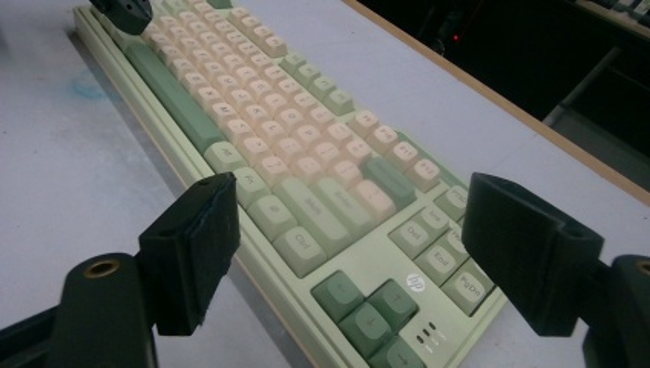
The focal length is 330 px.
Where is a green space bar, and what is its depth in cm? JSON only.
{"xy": [195, 123], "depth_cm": 20.1}
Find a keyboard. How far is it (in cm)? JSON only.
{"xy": [380, 295], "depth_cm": 15.6}
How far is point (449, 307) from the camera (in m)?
0.165
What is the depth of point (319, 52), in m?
0.385
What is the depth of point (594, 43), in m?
1.297
